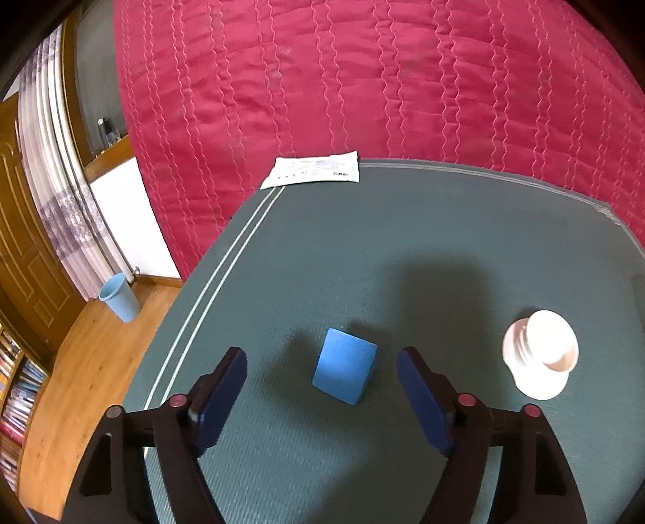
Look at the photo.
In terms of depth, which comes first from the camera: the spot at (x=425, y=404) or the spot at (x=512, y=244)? The spot at (x=425, y=404)
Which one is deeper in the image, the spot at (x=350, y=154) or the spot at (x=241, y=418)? The spot at (x=350, y=154)
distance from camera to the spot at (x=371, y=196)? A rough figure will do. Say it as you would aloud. Two hundred eighty-eight millimetres
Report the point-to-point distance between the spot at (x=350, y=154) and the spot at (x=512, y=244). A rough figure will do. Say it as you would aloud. Two hundred ninety millimetres
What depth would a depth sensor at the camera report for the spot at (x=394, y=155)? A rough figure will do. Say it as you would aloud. Three hundred eighty millimetres
